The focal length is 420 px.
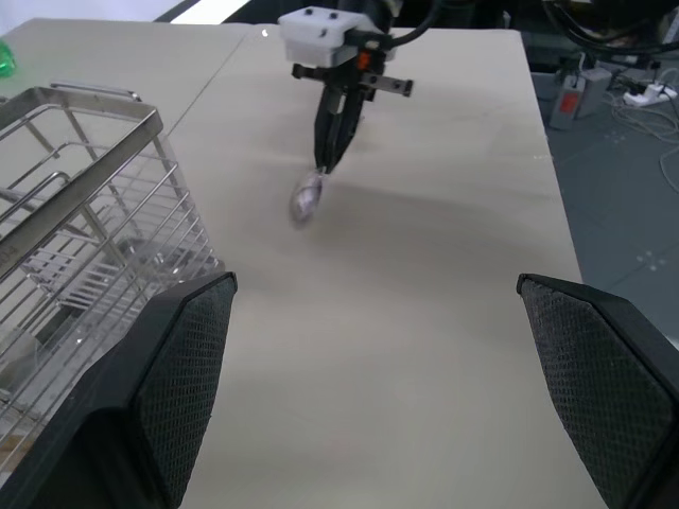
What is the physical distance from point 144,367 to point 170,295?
0.020 m

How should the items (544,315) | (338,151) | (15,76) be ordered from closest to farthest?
(544,315), (338,151), (15,76)

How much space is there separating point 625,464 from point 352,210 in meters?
0.291

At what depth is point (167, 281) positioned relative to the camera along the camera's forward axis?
0.921 ft

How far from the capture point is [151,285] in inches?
10.82

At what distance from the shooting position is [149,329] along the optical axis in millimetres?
68

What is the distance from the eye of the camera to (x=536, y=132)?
16.68 inches

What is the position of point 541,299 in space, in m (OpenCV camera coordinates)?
(0.044, 0.009, 0.092)

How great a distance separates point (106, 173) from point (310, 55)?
0.153 m

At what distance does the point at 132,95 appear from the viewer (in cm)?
21.4

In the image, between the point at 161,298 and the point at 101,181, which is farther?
the point at 101,181

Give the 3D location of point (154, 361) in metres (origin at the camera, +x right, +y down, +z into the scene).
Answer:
(-0.027, 0.015, 0.062)

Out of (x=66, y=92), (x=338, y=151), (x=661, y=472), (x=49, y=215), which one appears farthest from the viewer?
(x=338, y=151)

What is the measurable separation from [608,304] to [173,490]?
8.0cm

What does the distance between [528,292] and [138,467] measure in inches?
3.38

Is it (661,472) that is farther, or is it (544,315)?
(544,315)

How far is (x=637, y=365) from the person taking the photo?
6.2 cm

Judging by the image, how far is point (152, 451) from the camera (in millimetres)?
60

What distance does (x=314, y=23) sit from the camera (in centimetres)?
26.2

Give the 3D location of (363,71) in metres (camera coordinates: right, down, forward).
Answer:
(0.017, -0.136, 0.307)

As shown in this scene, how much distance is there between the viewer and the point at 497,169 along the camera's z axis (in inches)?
15.06

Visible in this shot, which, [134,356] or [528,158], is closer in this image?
[134,356]
